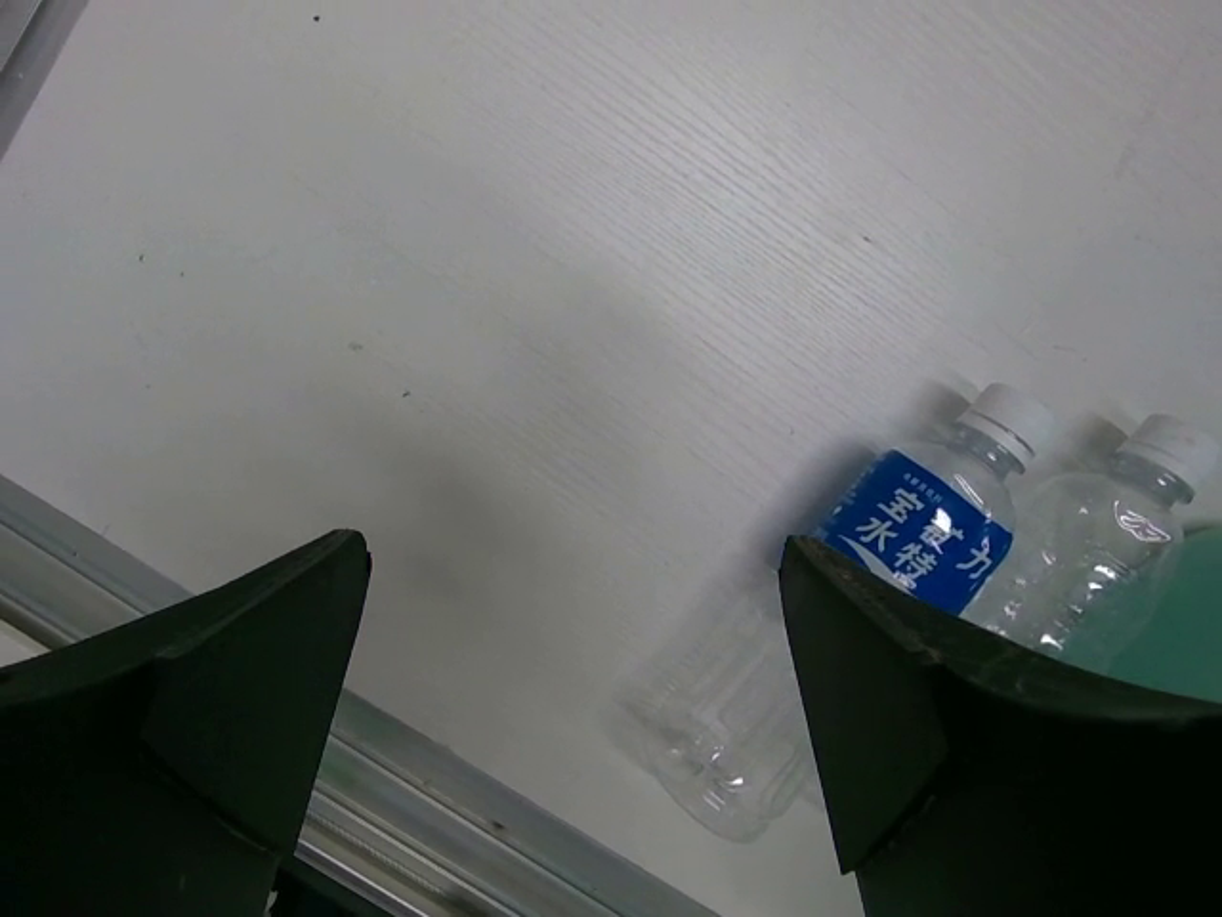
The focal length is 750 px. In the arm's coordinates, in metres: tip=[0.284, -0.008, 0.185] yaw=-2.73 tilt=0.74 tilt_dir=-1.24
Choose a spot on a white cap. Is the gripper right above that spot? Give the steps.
White cap: at (1007, 415)
Where the gripper would land: (556, 443)
Gap right in the image ≈ 0.169 m
Gap up in the image ≈ 0.015 m
Image right, in the arm's axes = (cos(yaw), sin(yaw)) = (cos(-2.73), sin(-2.73)) = (-0.916, -0.400)
Image up, in the arm's axes = (-sin(yaw), cos(yaw)) = (0.400, -0.916)
Move = gap right × image right + gap up × image up = 0.169 × (-0.916, -0.400) + 0.015 × (0.400, -0.916) = (-0.149, -0.081) m
Goal = tip + move = (0.284, -0.008) + (-0.149, -0.081) = (0.135, -0.089) m
Length of the move = √((-0.149)² + (-0.081)²) = 0.170 m
Lined up (within 0.02 m)? 0.170 ≥ 0.02, so no
